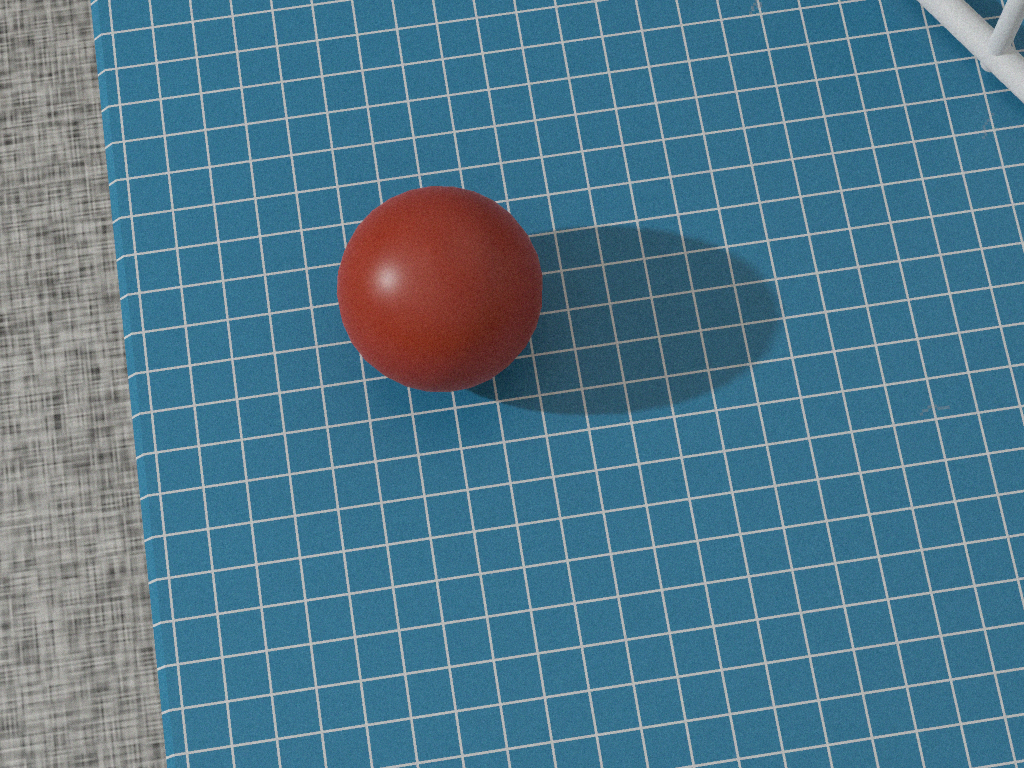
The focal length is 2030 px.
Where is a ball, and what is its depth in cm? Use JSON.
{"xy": [440, 288], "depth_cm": 40.1}
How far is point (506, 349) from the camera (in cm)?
41.2
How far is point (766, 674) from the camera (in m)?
0.418
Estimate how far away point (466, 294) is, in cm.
40.2
